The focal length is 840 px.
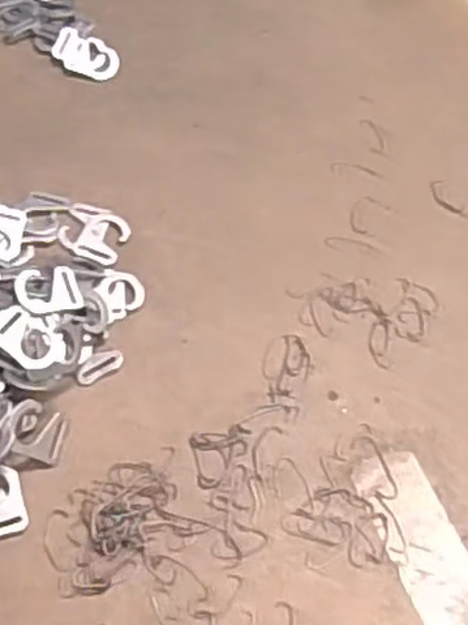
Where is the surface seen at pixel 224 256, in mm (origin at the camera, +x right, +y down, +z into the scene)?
(-7, -43, 640)

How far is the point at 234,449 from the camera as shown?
21.96 inches

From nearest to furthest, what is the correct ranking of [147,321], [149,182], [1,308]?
1. [1,308]
2. [147,321]
3. [149,182]

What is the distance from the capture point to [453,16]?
0.776m

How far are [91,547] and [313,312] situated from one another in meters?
0.228

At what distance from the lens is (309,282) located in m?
0.630

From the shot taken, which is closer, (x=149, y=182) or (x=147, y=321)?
(x=147, y=321)

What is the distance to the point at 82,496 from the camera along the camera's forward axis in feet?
1.747

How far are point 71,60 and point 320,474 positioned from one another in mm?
420

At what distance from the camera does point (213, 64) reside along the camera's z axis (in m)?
0.731

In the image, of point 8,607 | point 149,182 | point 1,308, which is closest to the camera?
point 8,607

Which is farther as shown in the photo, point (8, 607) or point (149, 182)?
point (149, 182)

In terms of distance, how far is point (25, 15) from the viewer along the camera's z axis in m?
0.751

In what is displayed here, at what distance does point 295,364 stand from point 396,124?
24.8 centimetres

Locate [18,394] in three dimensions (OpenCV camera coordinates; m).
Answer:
(-0.140, 0.053, 0.540)

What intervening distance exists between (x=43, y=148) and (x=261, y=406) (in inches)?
11.35

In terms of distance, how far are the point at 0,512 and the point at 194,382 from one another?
0.502 ft

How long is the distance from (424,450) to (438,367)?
67 mm

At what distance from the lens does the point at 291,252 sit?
644mm

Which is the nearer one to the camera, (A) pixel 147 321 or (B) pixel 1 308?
(B) pixel 1 308

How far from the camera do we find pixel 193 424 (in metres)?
0.566

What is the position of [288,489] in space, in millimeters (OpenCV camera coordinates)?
(35, 114, 547)

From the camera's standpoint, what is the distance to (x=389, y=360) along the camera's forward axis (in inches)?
23.66
